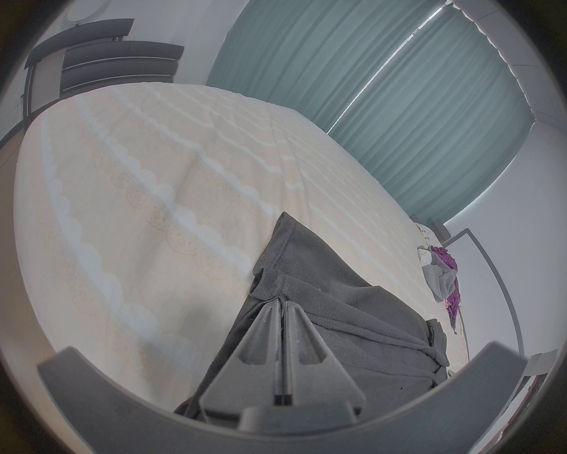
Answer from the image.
> Which has the larger depth value, the point at <302, 89> or the point at <348, 248>?
The point at <302, 89>
> Please compute the straight-line distance between the point at <329, 221> and the point at <182, 342>. (Unit: cm)
22.9 centimetres
> I'm wondering how far the point at <158, 138> is from the point at <302, 89>. (Unit: cm)
160.5 centimetres
